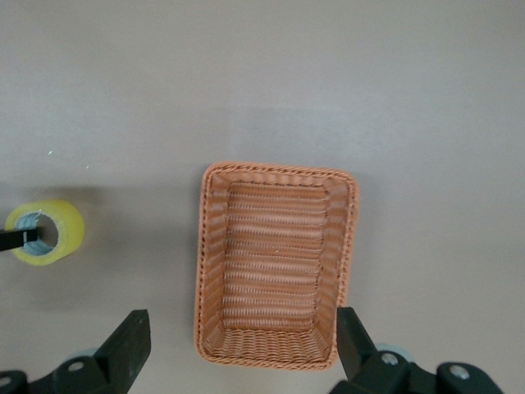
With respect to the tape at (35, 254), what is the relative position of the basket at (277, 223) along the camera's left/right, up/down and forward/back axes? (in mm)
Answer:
415 millimeters right, 51 millimeters up, 19 millimeters forward
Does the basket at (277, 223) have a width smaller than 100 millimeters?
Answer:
No
